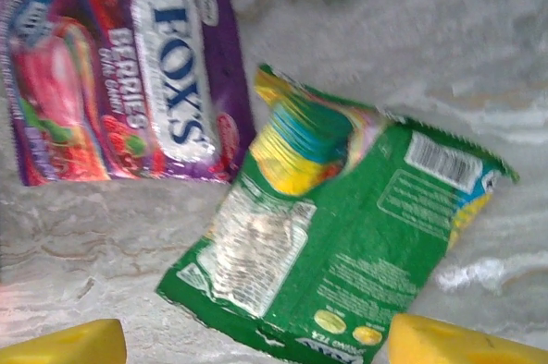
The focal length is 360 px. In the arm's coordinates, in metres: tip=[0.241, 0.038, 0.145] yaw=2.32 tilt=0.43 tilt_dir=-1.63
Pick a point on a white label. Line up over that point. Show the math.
White label: at (168, 29)
Going straight down, the gripper lands at: (314, 241)
Error right in the image ≈ -0.076 m
Error up in the image ≈ 0.113 m
Image right, in the arm's axes = (cos(yaw), sin(yaw)) = (cos(2.32), sin(2.32)) = (-0.681, 0.732)
Image up, in the arm's axes = (-sin(yaw), cos(yaw)) = (-0.732, -0.681)
Move = error right × image right + error up × image up = -0.076 × (-0.681, 0.732) + 0.113 × (-0.732, -0.681) = (-0.031, -0.133) m
New position = tip + move = (0.241, 0.038) + (-0.031, -0.133) = (0.210, -0.095) m
Distance to move = √((-0.031)² + (-0.133)²) = 0.137 m
Lined up before the move (within 0.02 m)? 0.137 ≥ 0.02, so no
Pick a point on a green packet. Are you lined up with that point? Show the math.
Green packet: at (349, 200)
Going straight down, the gripper lands at: (314, 241)
Error right in the image ≈ 0.018 m
Error up in the image ≈ 0.023 m
Image right, in the arm's axes = (cos(yaw), sin(yaw)) = (cos(2.32), sin(2.32)) = (-0.681, 0.732)
Image up, in the arm's axes = (-sin(yaw), cos(yaw)) = (-0.732, -0.681)
Move = error right × image right + error up × image up = 0.018 × (-0.681, 0.732) + 0.023 × (-0.732, -0.681) = (-0.029, -0.002) m
New position = tip + move = (0.241, 0.038) + (-0.029, -0.002) = (0.212, 0.036) m
Distance to move = √((-0.029)² + (-0.002)²) = 0.029 m
Lined up (within 0.02 m)? 0.029 ≥ 0.02, so no
